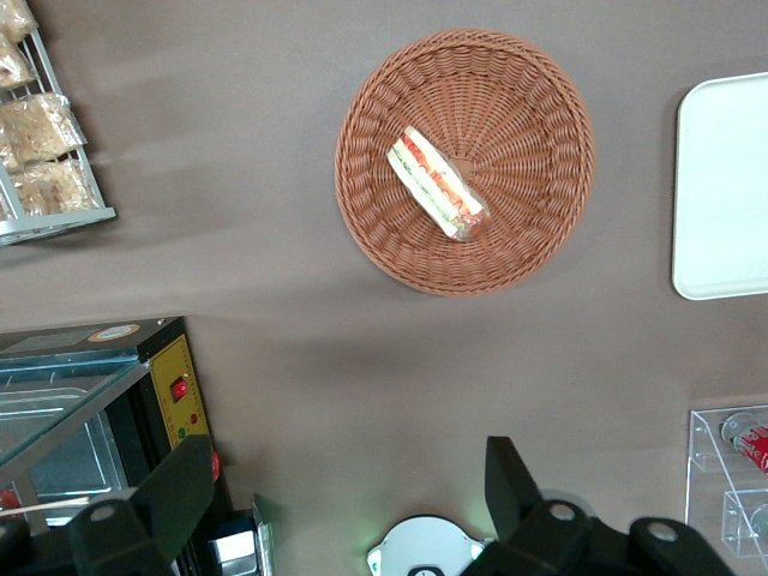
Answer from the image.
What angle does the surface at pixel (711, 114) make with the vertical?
89 deg.
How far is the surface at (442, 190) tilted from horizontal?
42 deg.
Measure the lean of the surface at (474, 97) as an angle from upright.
87 deg.
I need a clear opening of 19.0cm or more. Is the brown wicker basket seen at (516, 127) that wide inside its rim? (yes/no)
Yes.
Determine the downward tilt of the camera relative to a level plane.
75 deg.
